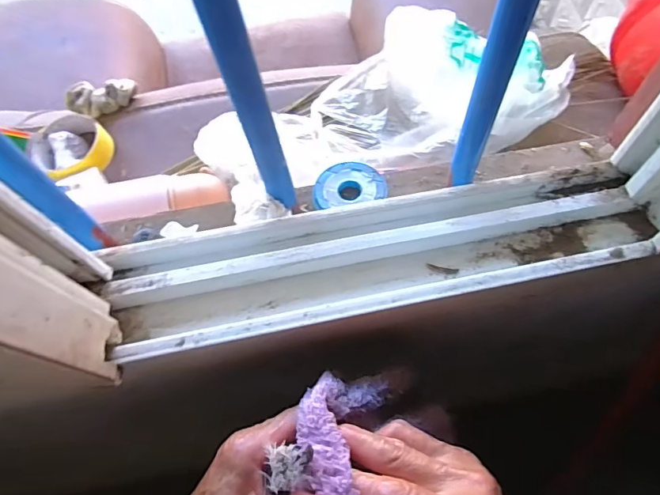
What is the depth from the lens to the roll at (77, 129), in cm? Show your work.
Edge pixels: (28, 146), (115, 146)
Physical span across the line of sight ≈ 10.7 cm
Span in pixels = 115 − 28 = 87 px
Focal length ≈ 470 px
Depth = focal length × physical span / span in pixels = 470 × 10.7 / 87 = 57.8 cm
